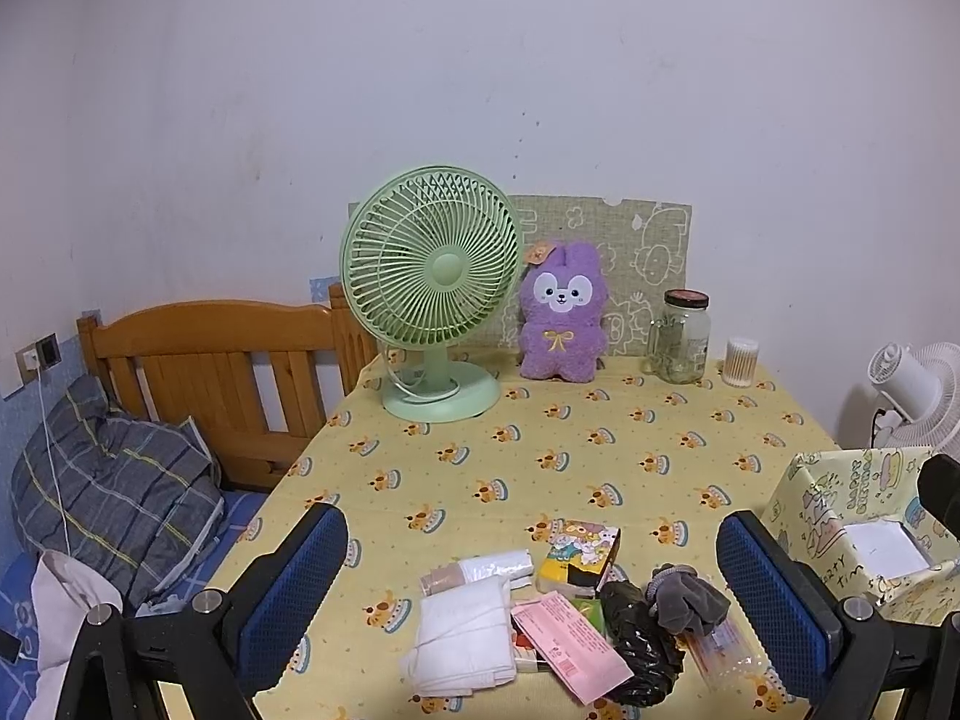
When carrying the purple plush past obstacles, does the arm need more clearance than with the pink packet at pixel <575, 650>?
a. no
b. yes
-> b
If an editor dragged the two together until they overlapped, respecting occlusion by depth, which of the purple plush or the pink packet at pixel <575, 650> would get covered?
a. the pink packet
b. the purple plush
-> b
